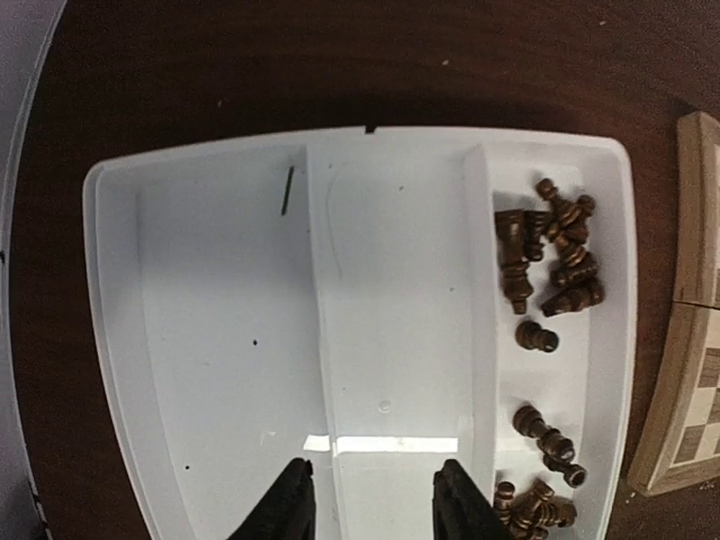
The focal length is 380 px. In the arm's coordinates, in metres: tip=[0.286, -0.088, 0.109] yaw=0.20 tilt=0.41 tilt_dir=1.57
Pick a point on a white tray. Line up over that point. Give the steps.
White tray: at (333, 332)
Where the gripper would land: (357, 378)
Gap right in the picture ≈ -0.011 m
Gap up in the picture ≈ 0.025 m
Picture right, in the arm's axes = (cos(yaw), sin(yaw)) = (cos(0.20), sin(0.20)) = (0.980, 0.199)
Picture up, in the arm's axes = (-sin(yaw), cos(yaw)) = (-0.199, 0.980)
Move = gap right × picture right + gap up × picture up = -0.011 × (0.980, 0.199) + 0.025 × (-0.199, 0.980) = (-0.016, 0.022) m
New position = tip + move = (0.286, -0.088) + (-0.016, 0.022) = (0.270, -0.066) m
Length of the move = √((-0.016)² + 0.022²) = 0.027 m
Lined up already (within 0.02 m)? 0.027 ≥ 0.02, so no
